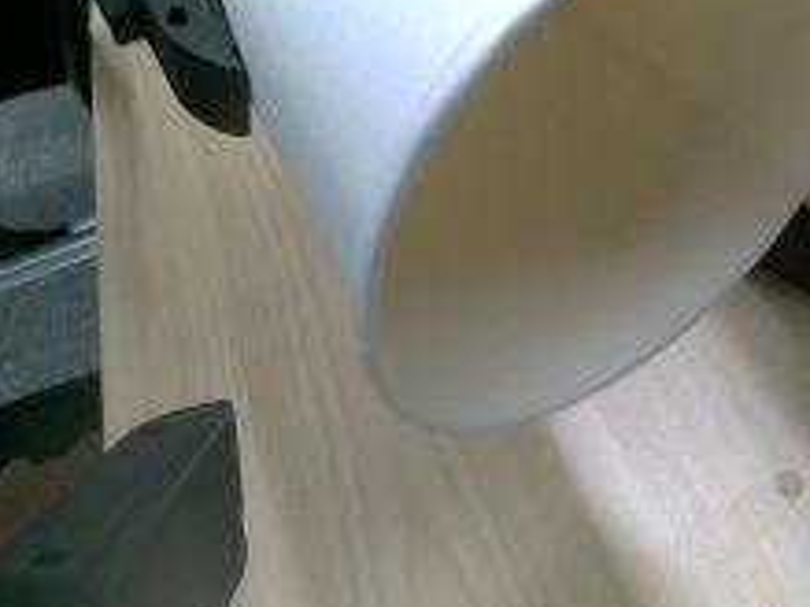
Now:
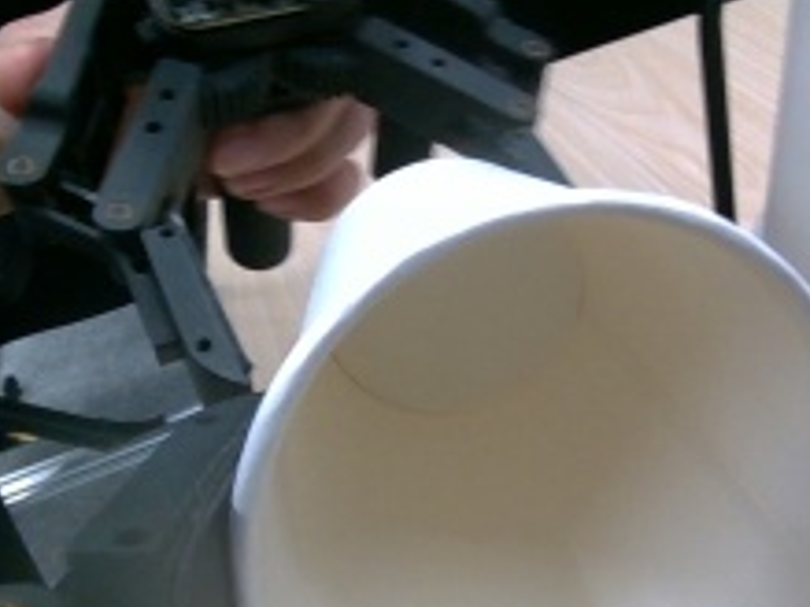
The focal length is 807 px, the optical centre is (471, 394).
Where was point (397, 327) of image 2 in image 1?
hidden
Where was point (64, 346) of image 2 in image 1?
out of view
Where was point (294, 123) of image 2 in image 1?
out of view
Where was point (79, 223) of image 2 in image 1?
out of view
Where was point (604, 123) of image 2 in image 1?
out of view
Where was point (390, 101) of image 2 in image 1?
out of view
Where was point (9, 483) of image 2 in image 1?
out of view
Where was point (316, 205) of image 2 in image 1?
out of view
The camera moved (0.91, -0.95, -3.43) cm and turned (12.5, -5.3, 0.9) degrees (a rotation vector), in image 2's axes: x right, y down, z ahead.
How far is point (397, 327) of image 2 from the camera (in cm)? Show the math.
Same point in image 1: hidden, so can't triangulate
Depth by eye ~ 15.0 cm
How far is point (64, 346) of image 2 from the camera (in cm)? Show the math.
Same point in image 1: out of view, so can't triangulate
Depth by eye ~ 166.4 cm
